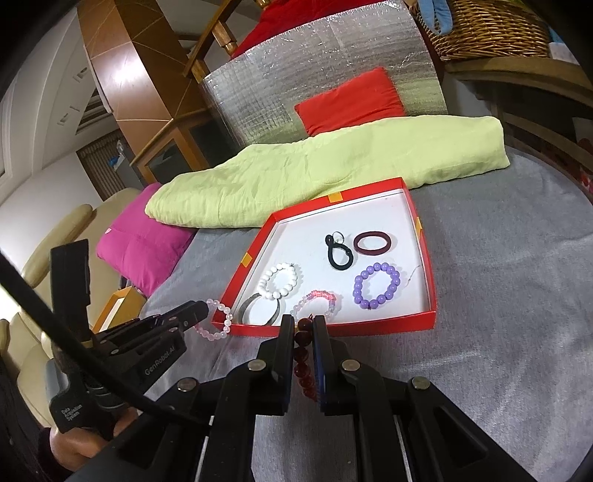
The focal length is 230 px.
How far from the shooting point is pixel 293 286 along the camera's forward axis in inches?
11.69

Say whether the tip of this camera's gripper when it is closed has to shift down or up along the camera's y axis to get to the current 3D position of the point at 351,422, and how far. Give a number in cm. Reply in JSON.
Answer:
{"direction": "down", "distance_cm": 9.6}

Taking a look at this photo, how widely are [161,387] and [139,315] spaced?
31.3cm

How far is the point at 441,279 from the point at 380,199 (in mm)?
200

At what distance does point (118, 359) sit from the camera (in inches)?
3.93

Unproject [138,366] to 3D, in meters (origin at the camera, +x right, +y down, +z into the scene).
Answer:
(-0.095, 0.062, 0.098)

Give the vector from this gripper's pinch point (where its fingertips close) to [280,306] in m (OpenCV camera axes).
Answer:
(-0.027, 0.020, 0.153)

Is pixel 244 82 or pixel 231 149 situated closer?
pixel 244 82

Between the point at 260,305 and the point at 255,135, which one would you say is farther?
the point at 255,135

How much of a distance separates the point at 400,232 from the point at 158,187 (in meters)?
0.842

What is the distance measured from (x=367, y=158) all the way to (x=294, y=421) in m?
0.436

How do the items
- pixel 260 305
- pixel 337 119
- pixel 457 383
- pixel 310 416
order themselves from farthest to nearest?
pixel 337 119
pixel 260 305
pixel 310 416
pixel 457 383

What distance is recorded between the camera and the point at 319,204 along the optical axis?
16.38 inches

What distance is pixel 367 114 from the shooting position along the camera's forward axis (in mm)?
677

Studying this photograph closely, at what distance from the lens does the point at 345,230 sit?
34.3 cm

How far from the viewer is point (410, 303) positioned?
207 mm

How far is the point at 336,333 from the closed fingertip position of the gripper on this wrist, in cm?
9.6

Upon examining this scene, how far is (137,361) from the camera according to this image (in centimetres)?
9.9

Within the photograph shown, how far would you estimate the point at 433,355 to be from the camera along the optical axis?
0.161 m

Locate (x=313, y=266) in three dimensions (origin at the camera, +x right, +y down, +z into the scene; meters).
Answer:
(0.018, 0.007, 0.313)

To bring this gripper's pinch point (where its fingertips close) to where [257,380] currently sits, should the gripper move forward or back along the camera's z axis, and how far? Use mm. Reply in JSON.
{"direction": "back", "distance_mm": 59}

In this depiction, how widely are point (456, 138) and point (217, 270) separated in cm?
53.2

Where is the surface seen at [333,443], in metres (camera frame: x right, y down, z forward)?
(0.027, 0.148, 0.141)

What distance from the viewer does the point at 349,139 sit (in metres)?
0.436

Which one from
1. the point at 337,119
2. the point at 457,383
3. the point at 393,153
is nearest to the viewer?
the point at 457,383

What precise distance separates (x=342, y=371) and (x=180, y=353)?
0.411 ft

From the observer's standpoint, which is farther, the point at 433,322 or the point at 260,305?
the point at 260,305
